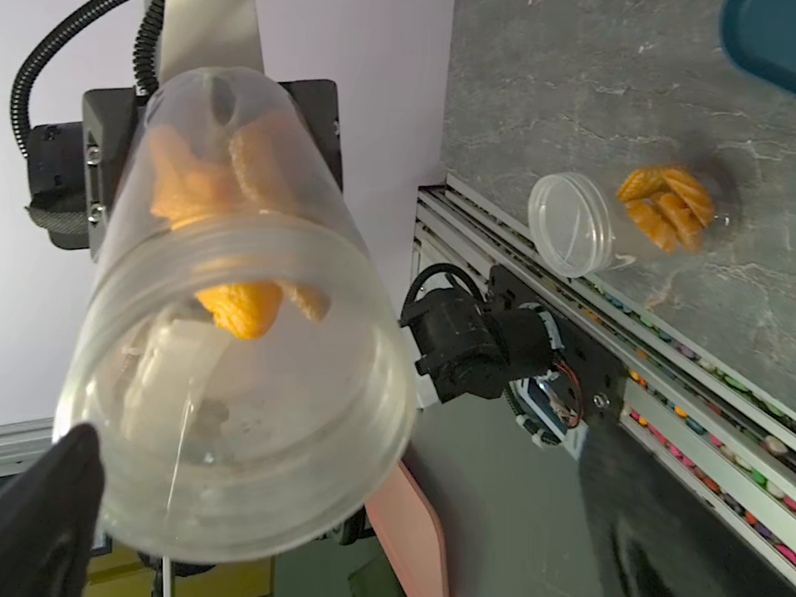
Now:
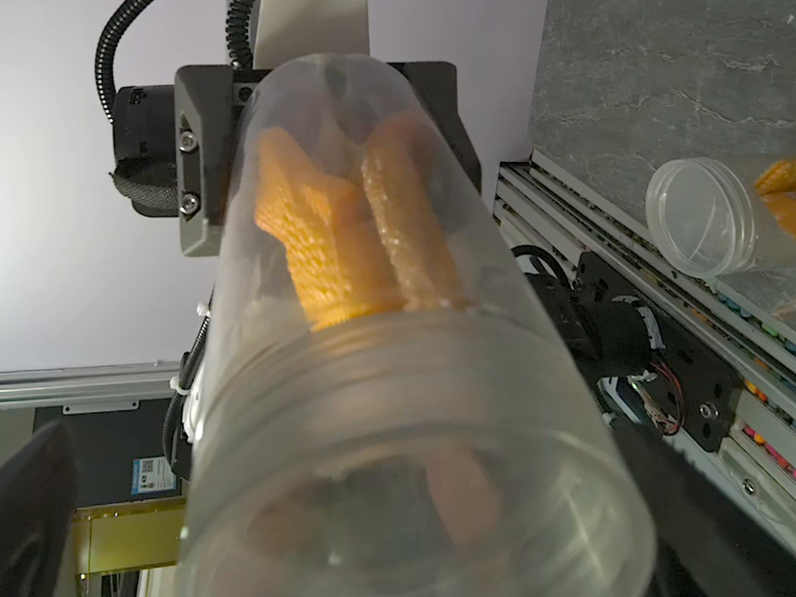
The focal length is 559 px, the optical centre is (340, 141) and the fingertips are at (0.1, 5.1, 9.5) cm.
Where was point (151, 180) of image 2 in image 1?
[66, 209]
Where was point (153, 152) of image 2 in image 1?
[67, 184]
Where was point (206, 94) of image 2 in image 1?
[108, 109]
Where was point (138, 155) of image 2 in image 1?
[53, 188]
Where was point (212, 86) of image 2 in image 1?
[115, 104]
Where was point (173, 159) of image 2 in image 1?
[85, 181]
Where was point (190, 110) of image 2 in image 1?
[94, 124]
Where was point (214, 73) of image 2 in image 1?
[117, 94]
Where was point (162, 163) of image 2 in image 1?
[77, 193]
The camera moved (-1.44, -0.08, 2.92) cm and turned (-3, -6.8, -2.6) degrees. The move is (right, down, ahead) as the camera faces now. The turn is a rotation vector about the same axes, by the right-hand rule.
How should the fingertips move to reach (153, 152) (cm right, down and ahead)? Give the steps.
In image 1: (67, 184)
Lens distortion: small
Corrected for the turn = (67, 184) rotated by (3, 6.8, 2.6) degrees = (145, 143)
Disparity in y = 143 - 152 = -9 px, too small to triangulate
Depth: about 27.8 cm
Right of the camera = (x - centre x) * depth / focal length = (153 - 340) * 27.8 / 559 = -9.3 cm
Down from the camera = (y - centre y) * depth / focal length = (152 - 141) * 27.8 / 559 = 0.5 cm
Offset = (right, down, depth) - fingertips = (-9.3, 0.5, 27.8) - (0.1, 5.1, 9.5) = (-9.4, -4.6, 18.3) cm
Would the fingertips close on that exact spot? no
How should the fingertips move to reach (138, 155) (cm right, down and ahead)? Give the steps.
In image 1: (53, 188)
Lens distortion: small
Corrected for the turn = (53, 188) rotated by (3, 6.8, 2.6) degrees = (132, 146)
Disparity in y = 146 - 155 = -9 px, too small to triangulate
Depth: about 27.5 cm
Right of the camera = (x - centre x) * depth / focal length = (138 - 340) * 27.5 / 559 = -9.9 cm
Down from the camera = (y - centre y) * depth / focal length = (155 - 141) * 27.5 / 559 = 0.7 cm
Offset = (right, down, depth) - fingertips = (-9.9, 0.7, 27.5) - (0.1, 5.1, 9.5) = (-10.0, -4.4, 18.0) cm
Would the fingertips close on that exact spot? no
